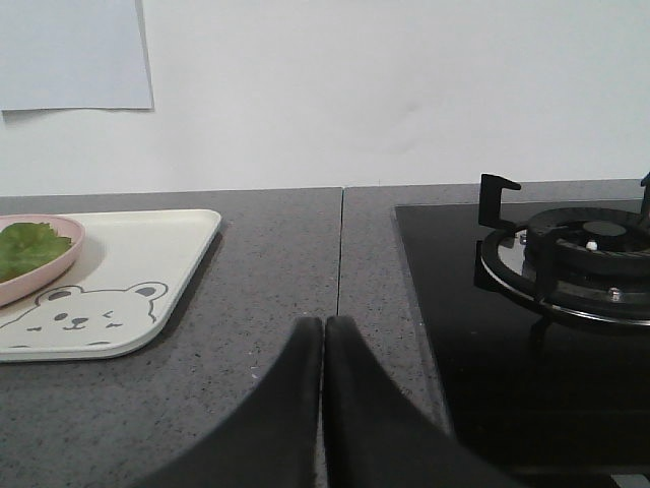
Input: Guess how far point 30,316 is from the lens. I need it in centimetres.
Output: ~38.5cm
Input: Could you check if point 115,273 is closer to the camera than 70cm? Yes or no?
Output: yes
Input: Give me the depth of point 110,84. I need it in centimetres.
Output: ~64.3cm
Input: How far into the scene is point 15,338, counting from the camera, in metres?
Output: ~0.359m
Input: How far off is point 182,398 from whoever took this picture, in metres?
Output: ~0.296m
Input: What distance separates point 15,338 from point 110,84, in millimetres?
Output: ~388mm
